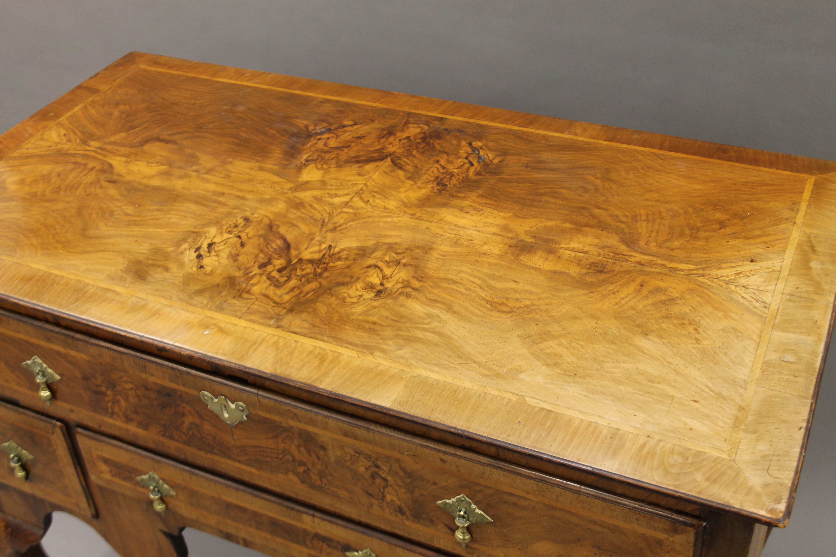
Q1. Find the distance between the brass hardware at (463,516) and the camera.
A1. Maybe 1191 millimeters.

